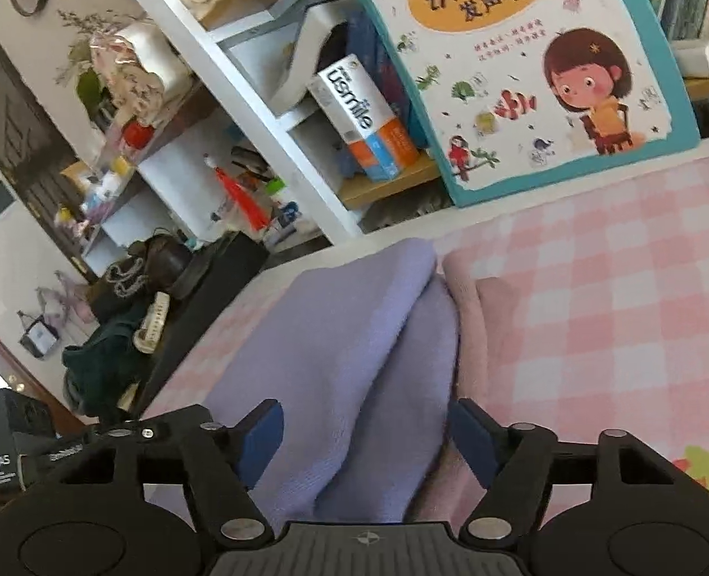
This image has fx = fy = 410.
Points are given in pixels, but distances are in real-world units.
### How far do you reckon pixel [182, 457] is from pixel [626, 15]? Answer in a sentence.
That's roughly 37.4 cm.

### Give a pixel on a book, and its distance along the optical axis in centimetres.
[520, 51], 28.9 cm

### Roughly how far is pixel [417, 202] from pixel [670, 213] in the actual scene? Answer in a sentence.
My estimate is 31.0 cm.

